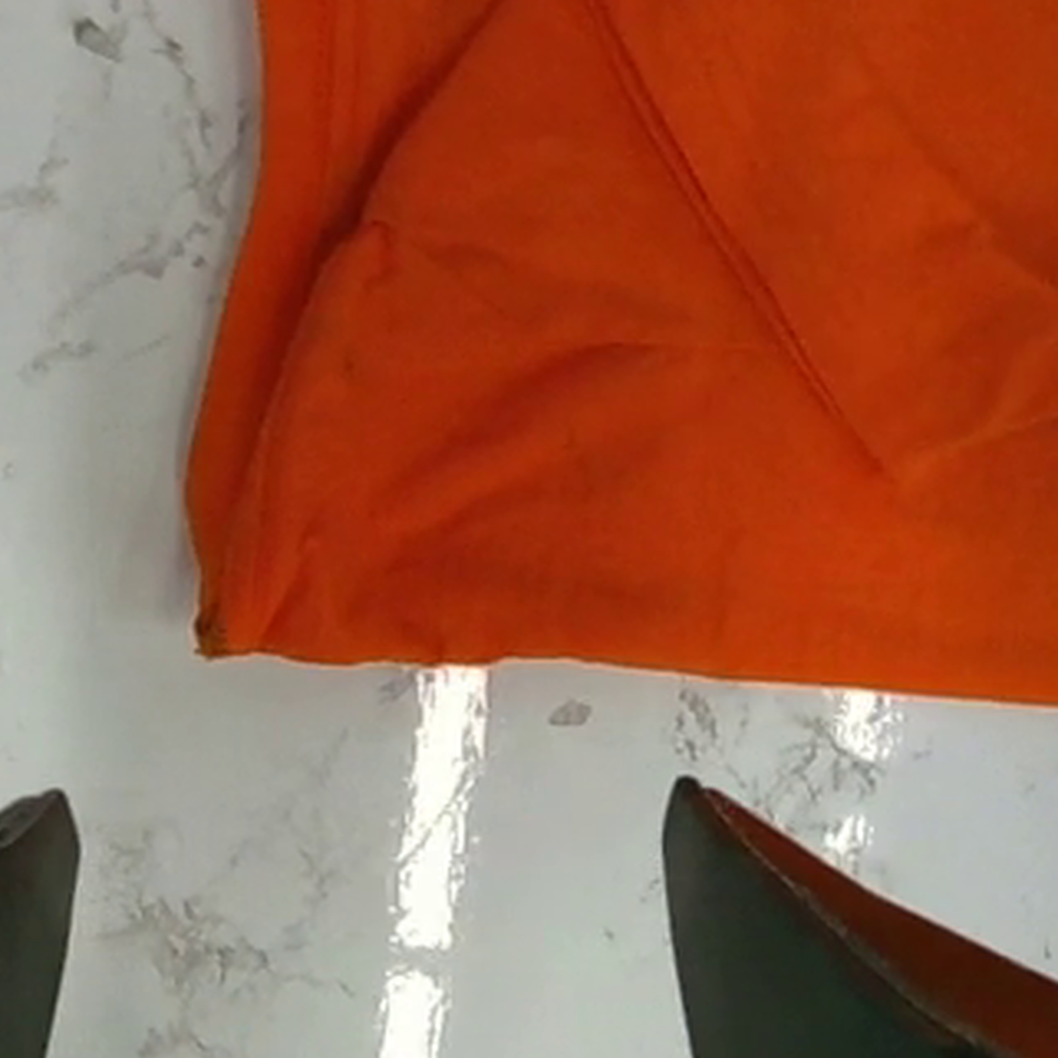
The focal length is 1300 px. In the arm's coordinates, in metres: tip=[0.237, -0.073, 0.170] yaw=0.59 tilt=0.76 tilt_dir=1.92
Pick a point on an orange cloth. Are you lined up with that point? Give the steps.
Orange cloth: pixel (759, 258)
Where the gripper would land if lowered straight down: (233, 658)
Offset right in the picture: about 0.127 m
Offset up in the picture: about 0.089 m
Picture right, in the arm's axes = (cos(yaw), sin(yaw)) = (cos(0.59), sin(0.59)) = (0.831, 0.556)
Picture up, in the arm's axes = (-sin(yaw), cos(yaw)) = (-0.556, 0.831)
Move = offset right * picture right + offset up * picture up = 0.127 * (0.831, 0.556) + 0.089 * (-0.556, 0.831) = (0.056, 0.145) m
Goal = tip + move = (0.237, -0.073) + (0.056, 0.145) = (0.293, 0.072) m
Distance to move = sqrt(0.056^2 + 0.145^2) = 0.155 m
Lined up (within 0.02 m)? 0.155 >= 0.02, so no
